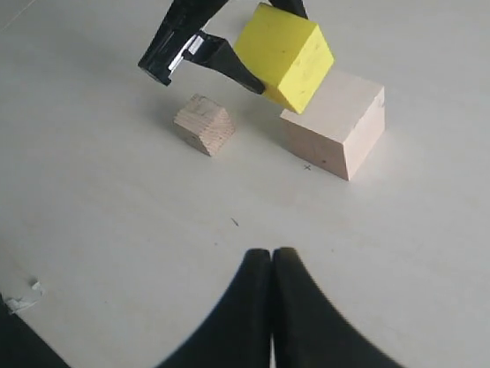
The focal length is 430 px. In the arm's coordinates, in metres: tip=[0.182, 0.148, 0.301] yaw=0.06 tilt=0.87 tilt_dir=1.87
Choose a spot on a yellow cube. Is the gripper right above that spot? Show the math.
Yellow cube: pixel (283, 49)
Where the gripper would land: (353, 357)
Gap right in the image ≈ -0.027 m
Gap up in the image ≈ 0.226 m
Image right, in the arm's axes = (cos(yaw), sin(yaw)) = (cos(0.06), sin(0.06)) = (0.998, 0.060)
Image up, in the arm's axes = (-sin(yaw), cos(yaw)) = (-0.060, 0.998)
Move = gap right · image right + gap up · image up = -0.027 · (0.998, 0.060) + 0.226 · (-0.060, 0.998) = (-0.041, 0.224) m
Goal = tip + move = (0.182, 0.148) + (-0.041, 0.224) = (0.141, 0.372) m
Length of the move = √((-0.041)² + 0.224²) = 0.228 m
Lined up (within 0.02 m)? 0.228 ≥ 0.02, so no
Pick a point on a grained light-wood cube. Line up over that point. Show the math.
Grained light-wood cube: pixel (203, 124)
Where the gripper would land: (353, 357)
Gap right in the image ≈ -0.154 m
Gap up in the image ≈ 0.253 m
Image right, in the arm's axes = (cos(yaw), sin(yaw)) = (cos(0.06), sin(0.06)) = (0.998, 0.060)
Image up, in the arm's axes = (-sin(yaw), cos(yaw)) = (-0.060, 0.998)
Move = gap right · image right + gap up · image up = -0.154 · (0.998, 0.060) + 0.253 · (-0.060, 0.998) = (-0.169, 0.243) m
Goal = tip + move = (0.182, 0.148) + (-0.169, 0.243) = (0.013, 0.391) m
Length of the move = √((-0.169)² + 0.243²) = 0.296 m
Already lined up (within 0.02 m)? 0.296 ≥ 0.02, so no
